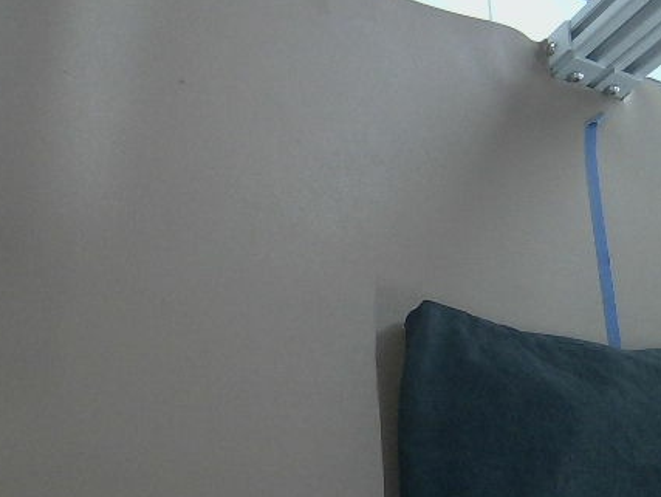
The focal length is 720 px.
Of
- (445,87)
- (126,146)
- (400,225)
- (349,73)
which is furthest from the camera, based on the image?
(445,87)

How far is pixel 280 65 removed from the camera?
1.390 feet

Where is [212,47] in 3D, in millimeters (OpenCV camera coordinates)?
(-66, -113, 409)

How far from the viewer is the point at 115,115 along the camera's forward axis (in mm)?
366

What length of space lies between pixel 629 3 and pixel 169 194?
1.012 ft

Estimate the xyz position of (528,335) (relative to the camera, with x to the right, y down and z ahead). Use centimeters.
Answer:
(11.3, 5.0, 41.4)

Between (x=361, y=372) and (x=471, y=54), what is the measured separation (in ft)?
0.801

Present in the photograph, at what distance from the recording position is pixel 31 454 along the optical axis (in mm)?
287

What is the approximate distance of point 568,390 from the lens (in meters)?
0.410

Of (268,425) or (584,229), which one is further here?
(584,229)

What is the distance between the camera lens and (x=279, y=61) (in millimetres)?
424

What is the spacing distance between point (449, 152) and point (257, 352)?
186mm

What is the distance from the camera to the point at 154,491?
0.985 ft

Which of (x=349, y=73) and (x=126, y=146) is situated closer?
(x=126, y=146)

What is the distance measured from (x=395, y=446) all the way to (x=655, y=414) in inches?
6.91

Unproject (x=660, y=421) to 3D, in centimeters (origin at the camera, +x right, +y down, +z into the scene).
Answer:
(19.4, 10.2, 42.9)

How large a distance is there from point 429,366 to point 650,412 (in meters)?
0.152

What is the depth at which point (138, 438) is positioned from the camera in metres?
0.306

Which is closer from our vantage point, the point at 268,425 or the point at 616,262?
the point at 268,425

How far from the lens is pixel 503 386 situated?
389 millimetres

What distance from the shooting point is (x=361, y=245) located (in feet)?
1.298

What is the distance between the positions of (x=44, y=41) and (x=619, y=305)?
0.367 metres

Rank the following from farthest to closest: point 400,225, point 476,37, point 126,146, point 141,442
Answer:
point 476,37 → point 400,225 → point 126,146 → point 141,442
